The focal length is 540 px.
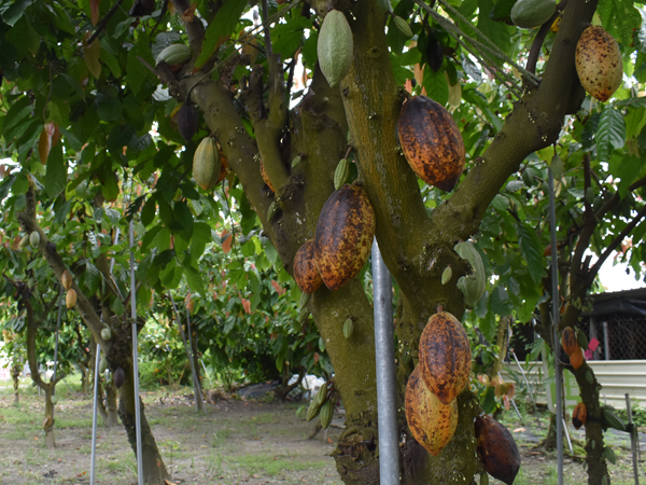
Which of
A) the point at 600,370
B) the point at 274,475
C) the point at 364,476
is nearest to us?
the point at 364,476

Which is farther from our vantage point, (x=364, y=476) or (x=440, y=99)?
(x=440, y=99)

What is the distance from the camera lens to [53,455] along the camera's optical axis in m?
4.95

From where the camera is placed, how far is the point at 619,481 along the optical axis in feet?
12.2

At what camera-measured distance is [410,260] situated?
820 mm

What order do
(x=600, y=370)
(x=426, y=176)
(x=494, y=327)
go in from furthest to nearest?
1. (x=600, y=370)
2. (x=494, y=327)
3. (x=426, y=176)

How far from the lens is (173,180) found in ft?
5.58

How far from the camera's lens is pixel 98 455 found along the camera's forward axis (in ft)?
16.3

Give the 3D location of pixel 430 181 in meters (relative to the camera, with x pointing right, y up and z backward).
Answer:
(0.15, 0.09, -0.76)

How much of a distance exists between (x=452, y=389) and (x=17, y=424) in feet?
25.3

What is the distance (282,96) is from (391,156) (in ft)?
1.73

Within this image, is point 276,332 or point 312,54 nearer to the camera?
point 312,54

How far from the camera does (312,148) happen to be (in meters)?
1.20

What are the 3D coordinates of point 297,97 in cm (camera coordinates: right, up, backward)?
(-8, 45, -168)

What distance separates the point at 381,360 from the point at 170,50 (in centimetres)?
99

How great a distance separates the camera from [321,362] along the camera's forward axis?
5.45m

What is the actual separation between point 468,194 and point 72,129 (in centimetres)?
137

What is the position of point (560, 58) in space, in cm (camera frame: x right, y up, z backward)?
(37, 28, -84)

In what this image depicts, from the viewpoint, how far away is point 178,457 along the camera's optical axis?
15.7ft

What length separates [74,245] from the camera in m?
3.69

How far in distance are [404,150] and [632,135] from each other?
1.21m

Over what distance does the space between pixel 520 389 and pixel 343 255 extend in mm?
6884

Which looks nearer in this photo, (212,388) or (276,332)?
(276,332)
